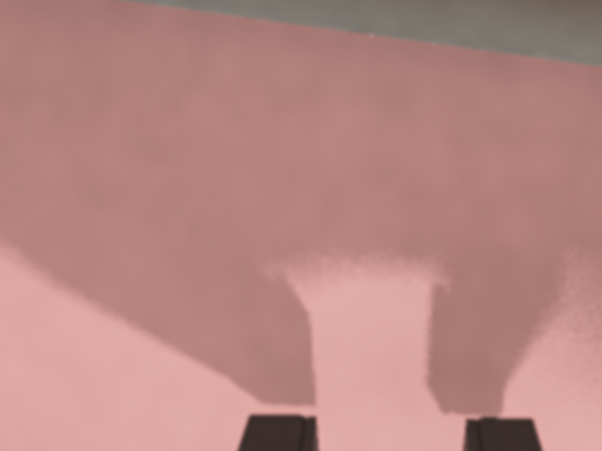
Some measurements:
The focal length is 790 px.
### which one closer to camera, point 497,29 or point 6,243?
point 497,29

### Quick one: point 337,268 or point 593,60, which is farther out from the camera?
point 337,268

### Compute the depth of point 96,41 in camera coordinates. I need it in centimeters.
9.1

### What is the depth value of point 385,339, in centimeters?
11.0

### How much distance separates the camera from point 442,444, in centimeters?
12.1

